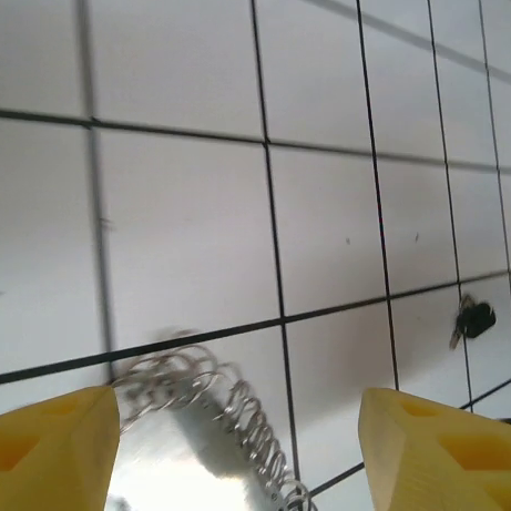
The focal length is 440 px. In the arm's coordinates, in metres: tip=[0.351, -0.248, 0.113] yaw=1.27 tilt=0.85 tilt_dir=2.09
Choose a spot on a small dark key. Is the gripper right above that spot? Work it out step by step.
Small dark key: pixel (473, 317)
Going straight down, the gripper lands at: (76, 357)
Error right in the picture ≈ 0.317 m
Error up in the picture ≈ 0.009 m
Picture right, in the arm's axes = (cos(yaw), sin(yaw)) = (cos(1.27), sin(1.27)) = (0.296, 0.955)
Picture up, in the arm's axes = (-sin(yaw), cos(yaw)) = (-0.955, 0.296)
Move = error right × picture right + error up × picture up = 0.317 × (0.296, 0.955) + 0.009 × (-0.955, 0.296) = (0.085, 0.305) m
Goal = tip + move = (0.351, -0.248) + (0.085, 0.305) = (0.436, 0.057) m
Distance to move = √(0.085² + 0.305²) = 0.317 m
Lined up (within 0.02 m)? 0.317 ≥ 0.02, so no
